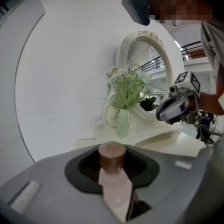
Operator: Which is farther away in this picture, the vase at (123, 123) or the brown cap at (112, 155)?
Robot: vase
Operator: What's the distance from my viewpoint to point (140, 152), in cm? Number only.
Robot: 6.8
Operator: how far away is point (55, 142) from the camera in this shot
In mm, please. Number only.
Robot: 312
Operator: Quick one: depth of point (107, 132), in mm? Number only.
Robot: 334
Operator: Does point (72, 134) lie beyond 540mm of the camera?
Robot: No
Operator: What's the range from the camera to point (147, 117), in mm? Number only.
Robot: 414
